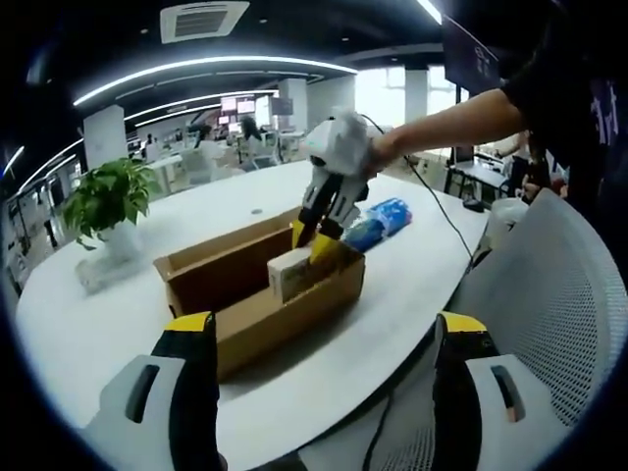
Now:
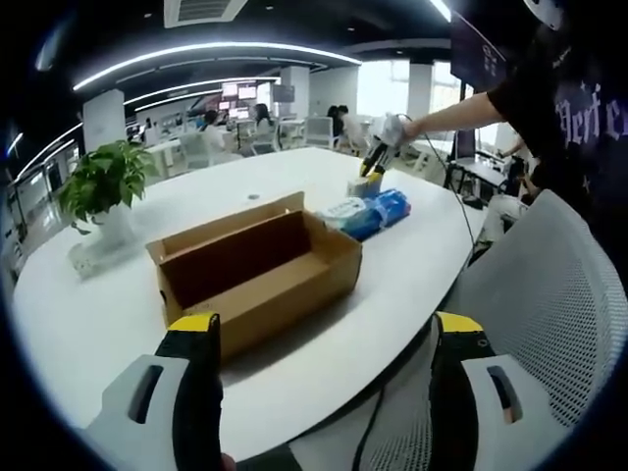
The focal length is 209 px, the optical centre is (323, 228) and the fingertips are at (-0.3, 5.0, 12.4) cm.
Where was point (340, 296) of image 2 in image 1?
[344, 306]
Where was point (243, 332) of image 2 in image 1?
[249, 344]
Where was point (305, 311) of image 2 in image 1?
[311, 322]
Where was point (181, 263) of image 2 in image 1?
[188, 278]
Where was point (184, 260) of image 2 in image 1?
[191, 275]
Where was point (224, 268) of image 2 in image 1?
[231, 282]
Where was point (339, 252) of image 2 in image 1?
[341, 263]
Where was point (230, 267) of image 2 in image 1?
[236, 281]
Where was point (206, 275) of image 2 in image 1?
[213, 289]
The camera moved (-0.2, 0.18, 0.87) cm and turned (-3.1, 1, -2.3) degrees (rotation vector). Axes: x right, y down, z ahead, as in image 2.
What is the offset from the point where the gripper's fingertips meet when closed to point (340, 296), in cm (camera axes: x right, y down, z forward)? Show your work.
Same point in image 1: (344, 306)
Lens distortion: small
Corrected for the turn = (344, 306) rotated by (3.1, -1, 2.3) degrees = (337, 294)
Disparity in x = 337 - 340 = -3 px, too small to triangulate
Estimated depth ~ 32.8 cm
Right of the camera ~ 2.8 cm
Down from the camera ~ 11.2 cm
From the fingertips = (right, down, depth) - fingertips = (2.8, 11.2, 32.8) - (-0.3, 5.0, 12.4) = (3.1, 6.2, 20.4) cm
Is that point where the fingertips would close? no
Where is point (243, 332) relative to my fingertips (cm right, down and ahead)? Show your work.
Same point in image 1: (249, 344)
Lens distortion: too large to triangulate
Estimated depth ~ 21.5 cm
Right of the camera ~ -9.6 cm
Down from the camera ~ 12.5 cm
From the fingertips = (right, down, depth) - fingertips = (-9.6, 12.5, 21.5) - (-0.3, 5.0, 12.4) = (-9.3, 7.5, 9.1) cm
Is that point where the fingertips would close? no
